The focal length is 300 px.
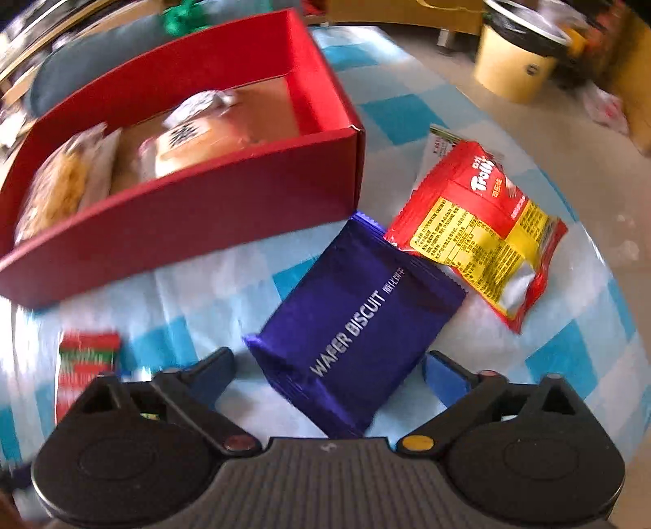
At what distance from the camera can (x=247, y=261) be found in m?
0.17

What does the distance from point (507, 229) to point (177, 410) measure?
6.17 inches

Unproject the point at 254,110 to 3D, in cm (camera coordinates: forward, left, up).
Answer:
(21.2, 6.0, 14.0)

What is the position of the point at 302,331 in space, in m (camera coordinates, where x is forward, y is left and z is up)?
(0.140, 0.012, -0.023)

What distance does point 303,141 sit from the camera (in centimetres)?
11.0

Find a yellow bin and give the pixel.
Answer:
(517, 69)

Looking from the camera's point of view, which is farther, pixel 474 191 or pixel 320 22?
pixel 320 22

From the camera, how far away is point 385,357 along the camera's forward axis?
0.453 feet

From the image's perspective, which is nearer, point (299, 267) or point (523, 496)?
point (523, 496)

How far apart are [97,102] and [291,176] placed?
0.787 ft

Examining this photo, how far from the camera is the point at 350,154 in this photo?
0.12 meters

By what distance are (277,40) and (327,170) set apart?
17.8 cm

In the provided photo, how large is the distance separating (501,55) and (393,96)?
2.226 feet

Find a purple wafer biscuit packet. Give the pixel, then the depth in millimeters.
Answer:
[358,318], 144 millimeters

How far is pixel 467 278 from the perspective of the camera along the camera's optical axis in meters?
0.14

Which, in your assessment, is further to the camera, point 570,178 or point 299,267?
point 570,178

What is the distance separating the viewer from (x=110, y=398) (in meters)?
0.07

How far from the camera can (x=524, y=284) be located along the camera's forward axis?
138 mm

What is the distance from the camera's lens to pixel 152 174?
0.14 metres
